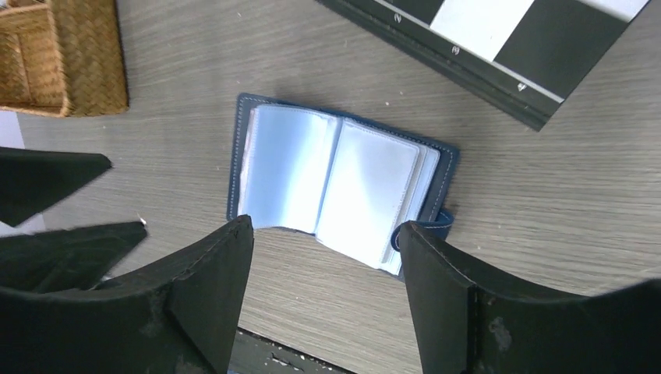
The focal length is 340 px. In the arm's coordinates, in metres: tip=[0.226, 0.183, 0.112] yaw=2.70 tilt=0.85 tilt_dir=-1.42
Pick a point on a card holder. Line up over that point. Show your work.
Card holder: at (425, 177)
Spot straight below the gripper: (400, 189)
Gap right in the image: about 0.016 m
Gap up in the image: about 0.010 m
Image right, in the arm's axes = (cos(yaw), sin(yaw)) = (cos(2.70), sin(2.70)) = (-0.904, 0.427)
Image up, in the arm's axes = (-sin(yaw), cos(yaw)) = (-0.427, -0.904)
Move = gap right * image right + gap up * image up = 0.016 * (-0.904, 0.427) + 0.010 * (-0.427, -0.904) = (-0.019, -0.002) m
Goal = tip + move = (0.226, 0.183) + (-0.019, -0.002) = (0.207, 0.181) m
Distance to move = sqrt((-0.019)^2 + (-0.002)^2) = 0.019 m
Already lined up (within 0.02 m)? 0.019 < 0.02, so yes
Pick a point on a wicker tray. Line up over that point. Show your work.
Wicker tray: at (62, 81)
Spot straight below the gripper: (400, 189)
Gap right in the image: about -0.318 m
Gap up in the image: about 0.080 m
Image right, in the arm's axes = (cos(yaw), sin(yaw)) = (cos(2.70), sin(2.70)) = (-0.904, 0.427)
Image up, in the arm's axes = (-sin(yaw), cos(yaw)) = (-0.427, -0.904)
Move = gap right * image right + gap up * image up = -0.318 * (-0.904, 0.427) + 0.080 * (-0.427, -0.904) = (0.253, -0.208) m
Goal = tip + move = (0.226, 0.183) + (0.253, -0.208) = (0.479, -0.025) m
Distance to move = sqrt(0.253^2 + (-0.208)^2) = 0.328 m
Already lined up (within 0.02 m)? 0.328 >= 0.02, so no
